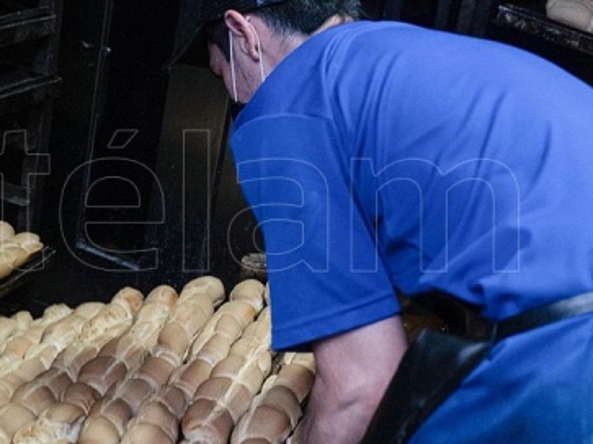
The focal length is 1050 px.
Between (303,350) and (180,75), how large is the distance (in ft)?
7.20

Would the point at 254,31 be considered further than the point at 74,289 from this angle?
No

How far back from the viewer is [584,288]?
1.93 meters

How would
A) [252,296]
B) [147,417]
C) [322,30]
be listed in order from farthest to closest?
1. [252,296]
2. [147,417]
3. [322,30]

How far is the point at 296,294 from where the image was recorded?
6.80 feet

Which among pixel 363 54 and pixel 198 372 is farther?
pixel 198 372

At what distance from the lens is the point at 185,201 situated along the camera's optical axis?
4.29 m

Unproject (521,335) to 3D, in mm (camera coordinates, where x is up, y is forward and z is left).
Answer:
(-204, 1923, -405)

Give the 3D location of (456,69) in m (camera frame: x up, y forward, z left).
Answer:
(0.30, 2.11, -0.32)

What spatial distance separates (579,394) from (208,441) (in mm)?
1249

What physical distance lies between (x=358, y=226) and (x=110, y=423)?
117 centimetres

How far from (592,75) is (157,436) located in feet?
10.6

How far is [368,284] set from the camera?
2050 millimetres

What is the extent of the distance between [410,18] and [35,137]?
5.54 feet

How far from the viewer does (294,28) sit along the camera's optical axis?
2.35 m

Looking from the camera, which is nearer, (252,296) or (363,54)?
(363,54)

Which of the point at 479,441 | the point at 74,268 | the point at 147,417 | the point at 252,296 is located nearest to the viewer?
the point at 479,441

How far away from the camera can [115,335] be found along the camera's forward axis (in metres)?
3.44

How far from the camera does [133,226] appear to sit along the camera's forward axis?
14.6 ft

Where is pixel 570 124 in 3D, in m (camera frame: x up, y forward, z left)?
(0.19, 2.04, -0.53)

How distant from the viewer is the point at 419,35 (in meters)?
2.23

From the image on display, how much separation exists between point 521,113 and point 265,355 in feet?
5.01

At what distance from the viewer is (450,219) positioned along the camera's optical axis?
2.05 metres
